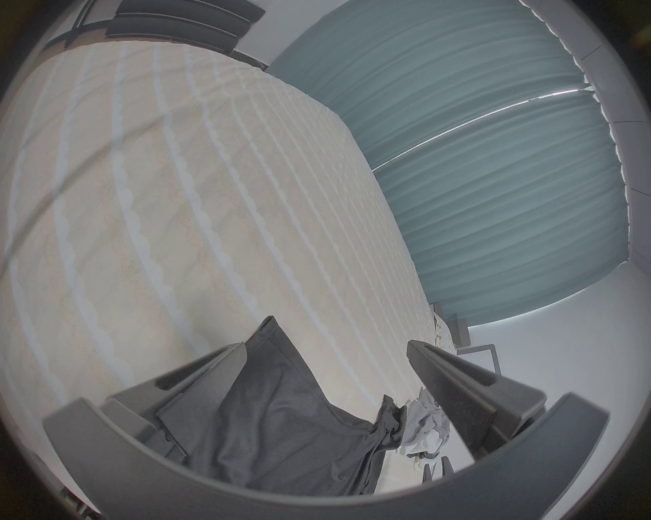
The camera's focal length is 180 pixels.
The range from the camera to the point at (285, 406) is 178 mm.
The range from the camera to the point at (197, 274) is 162 mm.
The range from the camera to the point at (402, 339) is 559 mm.
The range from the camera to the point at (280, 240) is 270 mm.
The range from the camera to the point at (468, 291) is 1298 mm.
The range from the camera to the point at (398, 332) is 544 mm.
